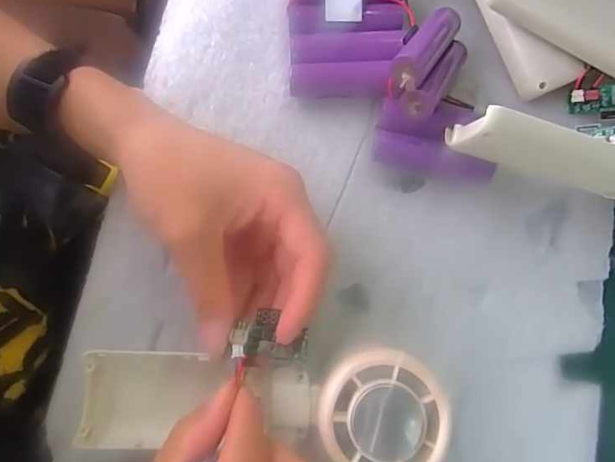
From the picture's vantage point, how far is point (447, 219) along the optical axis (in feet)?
0.88

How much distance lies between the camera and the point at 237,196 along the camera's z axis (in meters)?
0.20

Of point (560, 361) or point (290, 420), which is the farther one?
point (560, 361)

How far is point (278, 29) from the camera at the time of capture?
278 millimetres

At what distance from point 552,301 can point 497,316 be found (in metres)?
0.03

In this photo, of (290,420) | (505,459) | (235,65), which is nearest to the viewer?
(290,420)

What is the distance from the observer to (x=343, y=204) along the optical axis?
0.27 m

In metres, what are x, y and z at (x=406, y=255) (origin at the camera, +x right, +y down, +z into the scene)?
(0.055, 0.013, 0.268)

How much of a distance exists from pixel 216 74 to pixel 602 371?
273 millimetres

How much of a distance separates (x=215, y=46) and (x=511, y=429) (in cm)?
26.9

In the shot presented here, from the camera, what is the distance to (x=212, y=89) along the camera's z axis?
27.3 cm

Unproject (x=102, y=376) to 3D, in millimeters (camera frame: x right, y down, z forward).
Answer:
(-100, 70, 230)

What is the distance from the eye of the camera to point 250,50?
0.910 ft

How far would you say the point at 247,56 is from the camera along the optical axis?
0.28 metres

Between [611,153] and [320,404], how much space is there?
176 millimetres

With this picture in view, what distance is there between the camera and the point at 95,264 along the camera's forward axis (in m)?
0.25

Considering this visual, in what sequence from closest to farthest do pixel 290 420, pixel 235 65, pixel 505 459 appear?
1. pixel 290 420
2. pixel 505 459
3. pixel 235 65

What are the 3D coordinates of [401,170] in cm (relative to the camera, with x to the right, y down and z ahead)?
(5.4, -3.5, 27.1)

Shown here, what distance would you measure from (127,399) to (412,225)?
0.17m

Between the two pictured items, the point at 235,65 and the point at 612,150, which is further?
the point at 235,65

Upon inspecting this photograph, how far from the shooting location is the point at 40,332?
31.1cm

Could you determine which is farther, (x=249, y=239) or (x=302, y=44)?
(x=302, y=44)

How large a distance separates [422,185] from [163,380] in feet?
0.57
